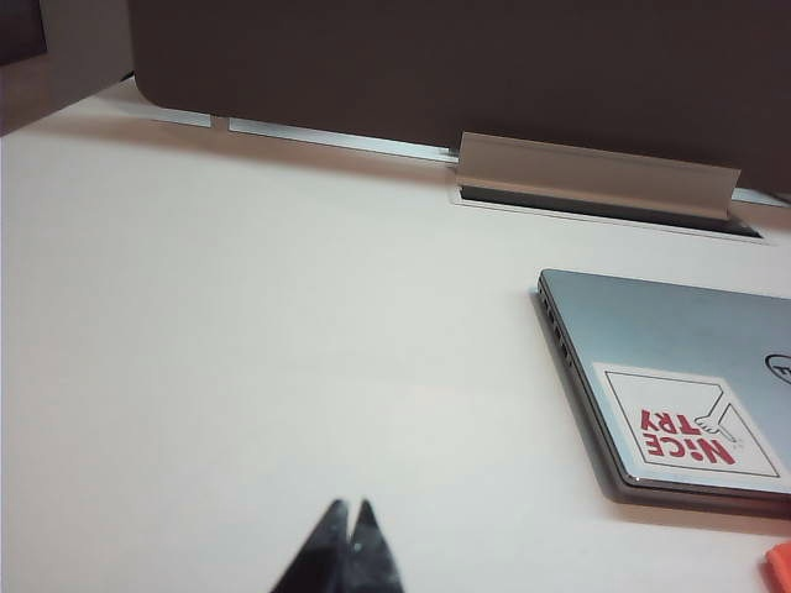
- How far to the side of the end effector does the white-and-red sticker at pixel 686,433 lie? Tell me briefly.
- Probably 17.2 centimetres to the right.
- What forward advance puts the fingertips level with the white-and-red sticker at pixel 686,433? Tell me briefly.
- About 18.8 centimetres.
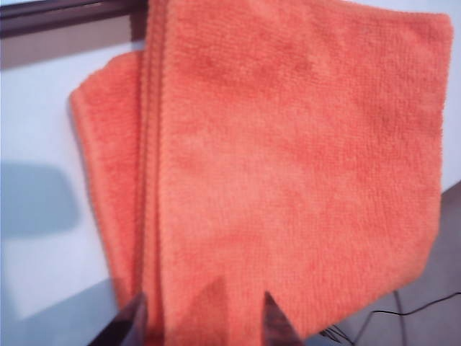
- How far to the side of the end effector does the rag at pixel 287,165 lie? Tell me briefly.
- Probably 3.2 centimetres to the right.
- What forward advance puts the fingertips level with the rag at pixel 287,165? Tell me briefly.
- About 6.7 centimetres.
